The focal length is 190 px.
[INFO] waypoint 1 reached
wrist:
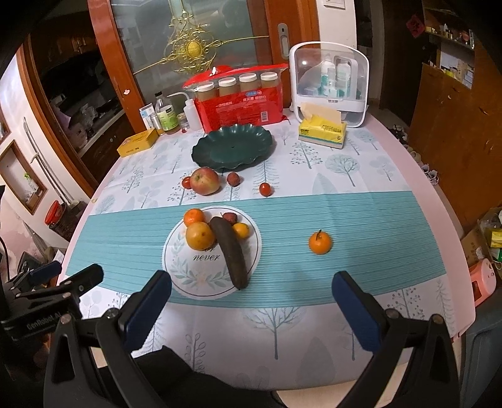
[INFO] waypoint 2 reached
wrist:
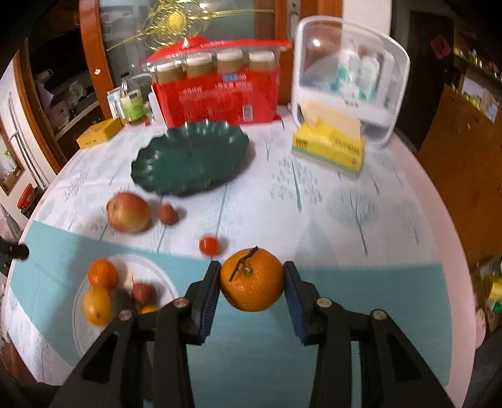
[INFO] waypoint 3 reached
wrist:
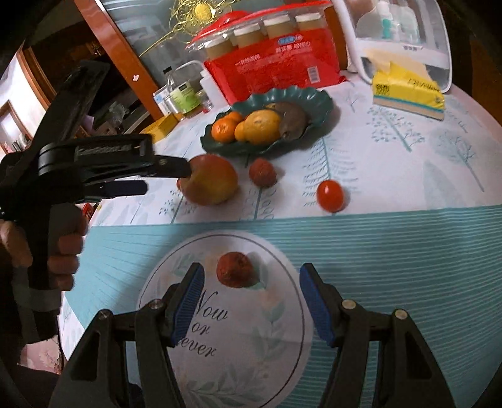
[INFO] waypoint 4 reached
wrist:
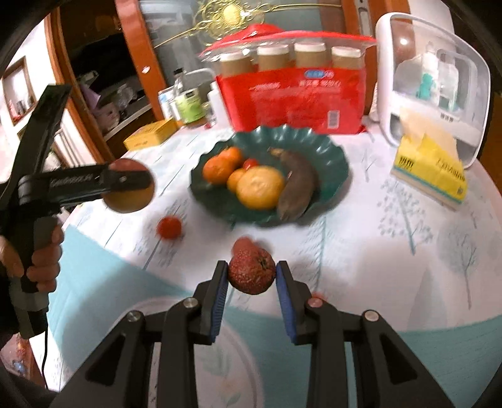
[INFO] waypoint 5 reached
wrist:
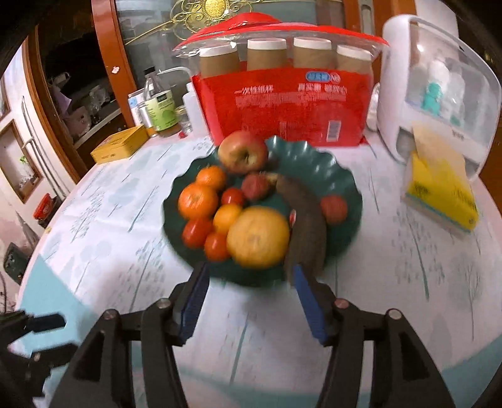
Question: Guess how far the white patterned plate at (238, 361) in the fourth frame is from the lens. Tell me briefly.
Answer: Looks like 13.6 cm.

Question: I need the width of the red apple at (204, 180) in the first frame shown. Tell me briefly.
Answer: Close to 6.6 cm.

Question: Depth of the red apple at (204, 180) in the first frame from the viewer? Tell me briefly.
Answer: Roughly 41.2 cm.

